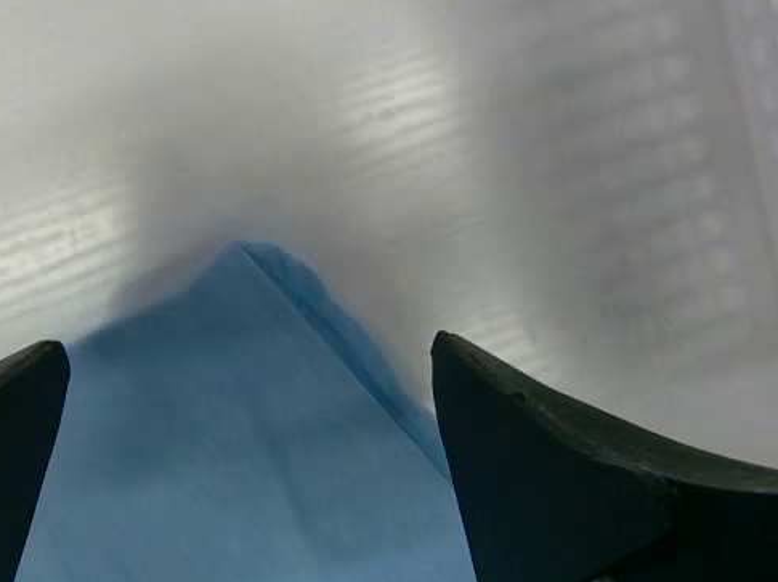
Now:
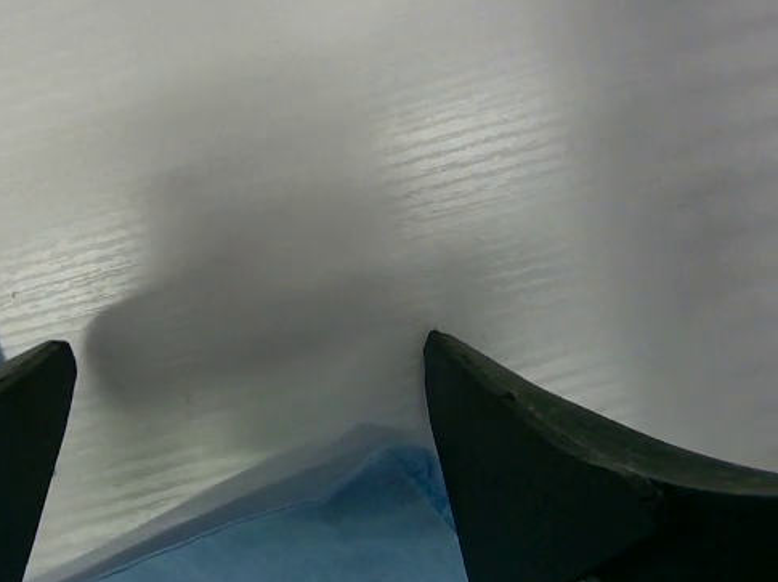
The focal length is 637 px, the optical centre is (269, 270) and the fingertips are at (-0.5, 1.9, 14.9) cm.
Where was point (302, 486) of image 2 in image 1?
[164, 284]
